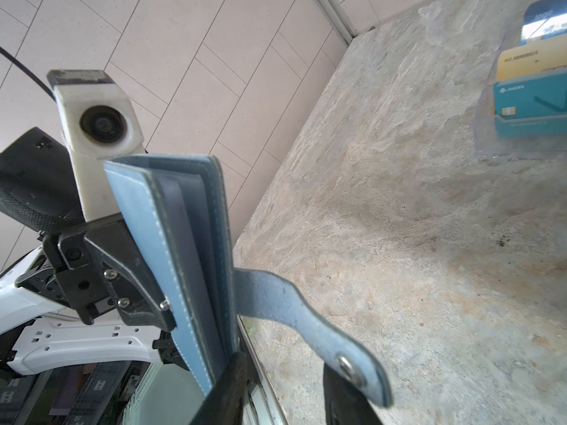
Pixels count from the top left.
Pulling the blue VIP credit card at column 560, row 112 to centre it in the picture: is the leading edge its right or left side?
Left.
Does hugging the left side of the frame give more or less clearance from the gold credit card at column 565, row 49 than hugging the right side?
More.
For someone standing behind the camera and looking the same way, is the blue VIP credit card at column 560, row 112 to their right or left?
Right.
